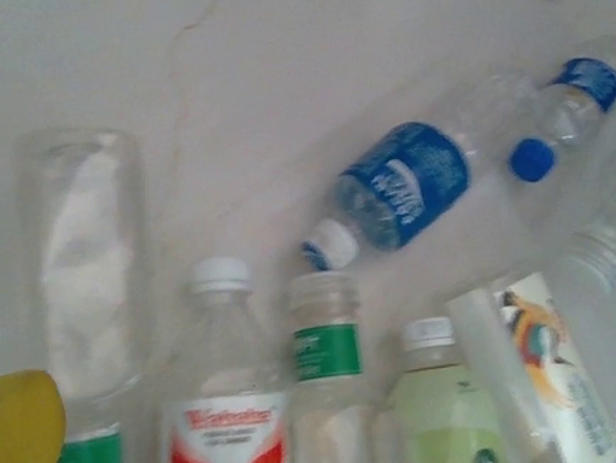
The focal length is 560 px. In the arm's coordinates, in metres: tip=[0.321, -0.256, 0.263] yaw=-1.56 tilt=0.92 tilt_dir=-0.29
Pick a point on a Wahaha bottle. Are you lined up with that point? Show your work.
Wahaha bottle: pixel (223, 415)
Where the gripper would land if lowered vertically: (195, 422)
Error right in the picture ≈ 0.011 m
Error up in the picture ≈ 0.003 m
Picture right, in the arm's axes = (cos(yaw), sin(yaw)) = (cos(-1.56), sin(-1.56)) = (0.011, -1.000)
Picture up, in the arm's axes = (-sin(yaw), cos(yaw)) = (1.000, 0.011)
Move = error right × picture right + error up × picture up = 0.011 × (0.011, -1.000) + 0.003 × (1.000, 0.011) = (0.003, -0.011) m
Goal = tip + move = (0.321, -0.256) + (0.003, -0.011) = (0.324, -0.267) m
Length of the move = √(0.003² + (-0.011)²) = 0.011 m
Lined up (within 0.02 m)? 0.011 < 0.02, so yes
